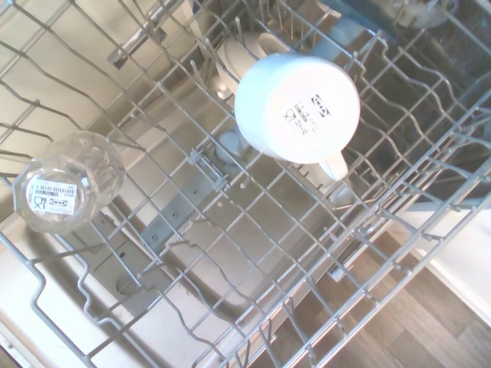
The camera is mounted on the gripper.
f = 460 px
**To pick up the mug seen at (298, 106), how wide is it across?
(a) 11 cm
(b) 8 cm**
a

**How far does the camera sit from the mug seen at (298, 106)?
(a) 37 cm
(b) 19 cm**
a

